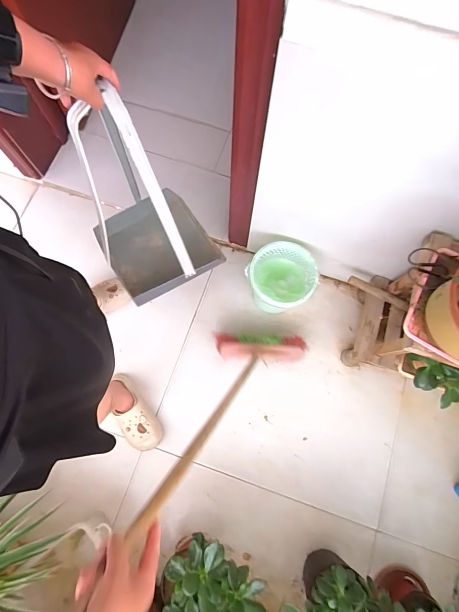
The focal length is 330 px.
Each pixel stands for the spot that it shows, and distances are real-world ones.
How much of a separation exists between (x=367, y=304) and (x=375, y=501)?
0.726m

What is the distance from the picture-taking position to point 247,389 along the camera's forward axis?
1.174m

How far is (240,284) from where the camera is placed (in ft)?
4.248

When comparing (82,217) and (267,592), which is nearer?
(267,592)

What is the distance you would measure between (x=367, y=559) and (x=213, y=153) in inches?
68.36

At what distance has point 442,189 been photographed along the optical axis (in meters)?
0.754

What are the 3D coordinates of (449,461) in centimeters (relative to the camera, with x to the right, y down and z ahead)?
(81.4, 57.6, 121.3)

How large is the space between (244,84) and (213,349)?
0.834m

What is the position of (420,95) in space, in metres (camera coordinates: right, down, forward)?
(0.344, -0.380, 0.590)

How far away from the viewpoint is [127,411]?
3.451ft

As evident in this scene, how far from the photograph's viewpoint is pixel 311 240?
1091mm

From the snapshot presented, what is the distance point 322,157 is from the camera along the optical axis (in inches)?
31.87

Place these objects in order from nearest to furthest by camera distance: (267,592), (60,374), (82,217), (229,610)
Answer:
(60,374) → (229,610) → (267,592) → (82,217)

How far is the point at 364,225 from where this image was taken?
3.128ft

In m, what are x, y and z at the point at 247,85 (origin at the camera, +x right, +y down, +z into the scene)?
(0.040, -0.478, 0.711)

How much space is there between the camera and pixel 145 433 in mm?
1053

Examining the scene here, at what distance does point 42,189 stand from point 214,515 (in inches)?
56.22

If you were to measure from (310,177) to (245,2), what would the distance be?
0.391m

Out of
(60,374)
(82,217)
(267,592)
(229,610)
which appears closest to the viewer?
(60,374)

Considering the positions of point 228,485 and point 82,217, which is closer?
point 228,485

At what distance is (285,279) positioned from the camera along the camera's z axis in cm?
119.1

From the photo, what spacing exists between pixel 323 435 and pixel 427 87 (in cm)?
102.9

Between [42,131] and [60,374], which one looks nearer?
[60,374]
